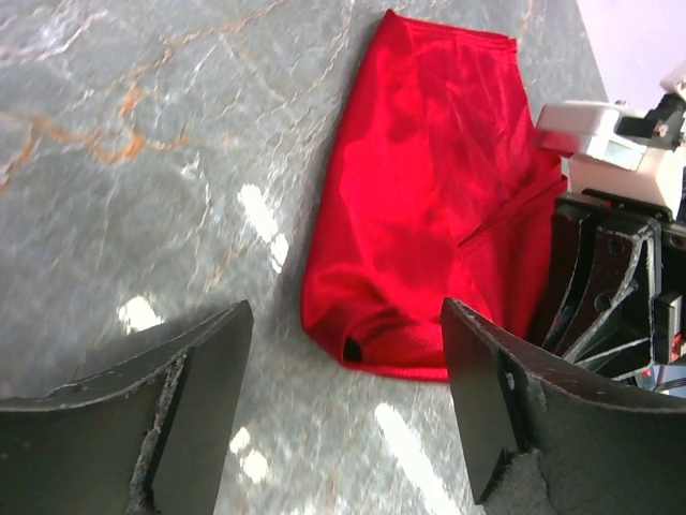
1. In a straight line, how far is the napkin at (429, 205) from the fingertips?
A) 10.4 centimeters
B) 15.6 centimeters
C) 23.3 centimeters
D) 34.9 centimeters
A
